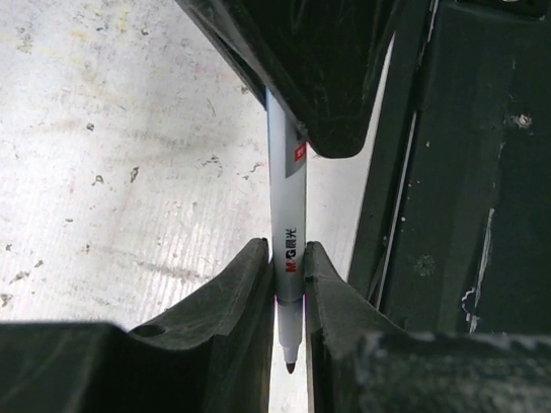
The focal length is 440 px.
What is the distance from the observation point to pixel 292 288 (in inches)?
5.28

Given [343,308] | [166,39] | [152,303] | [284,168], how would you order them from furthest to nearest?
[166,39]
[152,303]
[284,168]
[343,308]

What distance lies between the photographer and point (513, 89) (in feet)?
1.033

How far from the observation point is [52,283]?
293 mm

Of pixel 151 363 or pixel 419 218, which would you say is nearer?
pixel 151 363

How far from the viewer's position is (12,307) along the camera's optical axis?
29.1 cm

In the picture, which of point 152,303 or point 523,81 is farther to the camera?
point 523,81

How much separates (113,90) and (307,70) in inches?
9.83

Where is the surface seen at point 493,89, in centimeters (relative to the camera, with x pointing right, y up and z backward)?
(16.3, 8.7, -31.5)

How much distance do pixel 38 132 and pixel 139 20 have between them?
104mm

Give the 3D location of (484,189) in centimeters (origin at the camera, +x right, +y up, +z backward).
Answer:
(15.1, 1.2, -30.6)

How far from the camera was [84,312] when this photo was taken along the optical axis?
0.292 metres

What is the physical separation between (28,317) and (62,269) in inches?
1.41

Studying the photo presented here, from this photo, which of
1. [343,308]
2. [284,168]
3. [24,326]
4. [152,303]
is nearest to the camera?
[24,326]

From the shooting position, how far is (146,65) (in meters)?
0.312

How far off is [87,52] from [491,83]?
0.963 feet

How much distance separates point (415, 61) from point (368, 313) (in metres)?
0.281

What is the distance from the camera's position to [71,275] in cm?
29.4

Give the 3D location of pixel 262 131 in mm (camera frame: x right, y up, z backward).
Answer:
(-8, 53, -308)

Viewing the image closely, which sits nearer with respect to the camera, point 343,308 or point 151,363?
point 151,363

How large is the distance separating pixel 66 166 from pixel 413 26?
0.883ft

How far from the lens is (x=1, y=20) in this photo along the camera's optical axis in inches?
12.31

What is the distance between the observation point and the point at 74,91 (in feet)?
1.011
